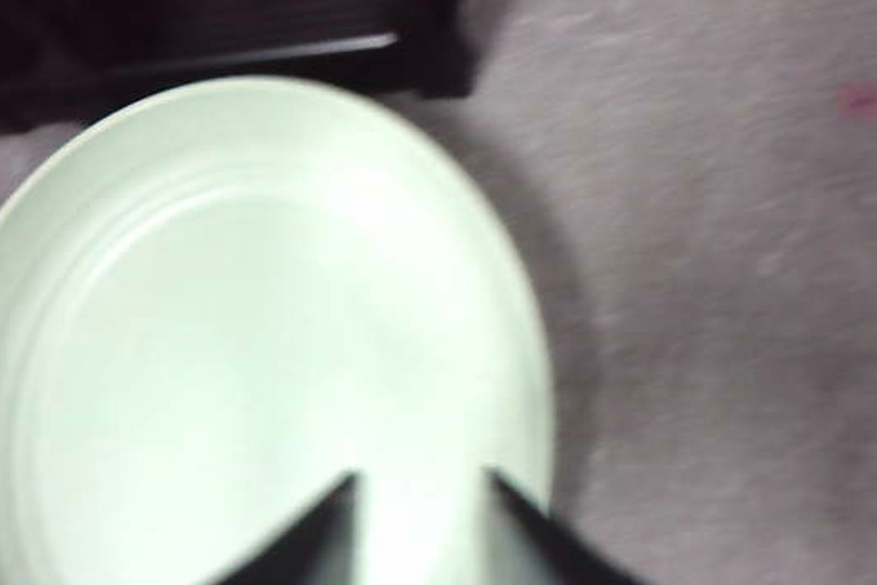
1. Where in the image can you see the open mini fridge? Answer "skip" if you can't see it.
skip
